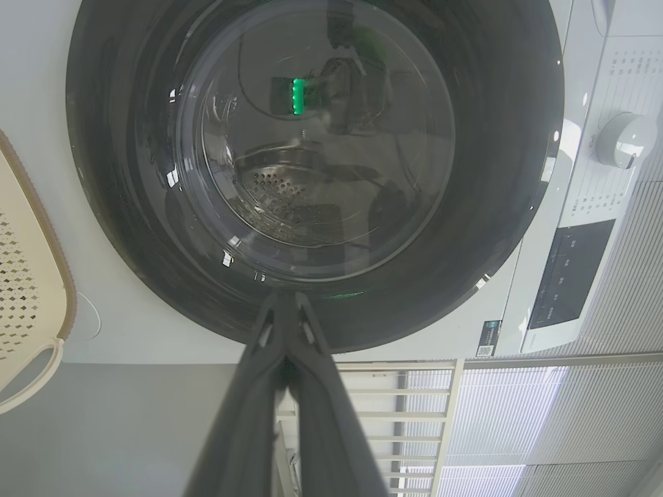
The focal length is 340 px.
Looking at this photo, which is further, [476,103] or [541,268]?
[541,268]

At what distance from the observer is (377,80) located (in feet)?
1.174

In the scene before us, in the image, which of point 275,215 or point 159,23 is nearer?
point 159,23

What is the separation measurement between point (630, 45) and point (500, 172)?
0.186 metres

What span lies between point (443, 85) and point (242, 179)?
236mm

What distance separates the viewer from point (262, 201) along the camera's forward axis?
16.15 inches

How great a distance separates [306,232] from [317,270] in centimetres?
5.1

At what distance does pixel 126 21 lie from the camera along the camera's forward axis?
0.283m

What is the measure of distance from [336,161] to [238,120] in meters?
0.119

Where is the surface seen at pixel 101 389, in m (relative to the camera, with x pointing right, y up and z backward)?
(-0.471, -0.291, -0.627)

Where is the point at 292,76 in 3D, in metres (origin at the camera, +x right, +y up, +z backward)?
(-0.040, 0.179, -0.356)

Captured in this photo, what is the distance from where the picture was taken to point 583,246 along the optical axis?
46.0cm

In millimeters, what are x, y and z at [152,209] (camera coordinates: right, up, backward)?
(-202, 45, -366)

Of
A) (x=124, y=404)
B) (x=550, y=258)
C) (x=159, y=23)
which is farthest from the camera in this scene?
(x=124, y=404)

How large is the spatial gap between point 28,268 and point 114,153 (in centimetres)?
21.2

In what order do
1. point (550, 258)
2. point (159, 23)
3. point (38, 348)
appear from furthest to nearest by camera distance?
point (550, 258) → point (38, 348) → point (159, 23)

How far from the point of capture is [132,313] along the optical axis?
46.1 cm

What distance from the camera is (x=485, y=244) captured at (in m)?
0.392

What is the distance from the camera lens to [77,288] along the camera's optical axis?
0.440 metres

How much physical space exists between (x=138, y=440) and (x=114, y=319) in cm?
46.2

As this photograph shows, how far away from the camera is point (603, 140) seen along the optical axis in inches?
15.72

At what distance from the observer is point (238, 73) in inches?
13.86

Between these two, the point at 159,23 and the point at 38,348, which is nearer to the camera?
the point at 159,23
